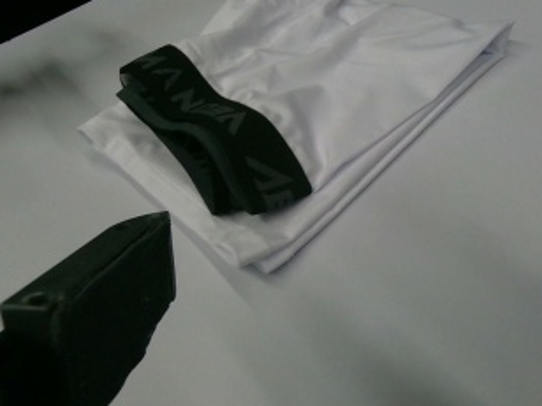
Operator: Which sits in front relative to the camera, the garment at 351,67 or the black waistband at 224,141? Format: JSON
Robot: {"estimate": "black waistband"}
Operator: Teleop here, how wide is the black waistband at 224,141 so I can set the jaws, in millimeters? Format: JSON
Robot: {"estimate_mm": 47}
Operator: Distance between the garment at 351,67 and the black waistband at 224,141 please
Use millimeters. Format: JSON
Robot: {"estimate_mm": 119}
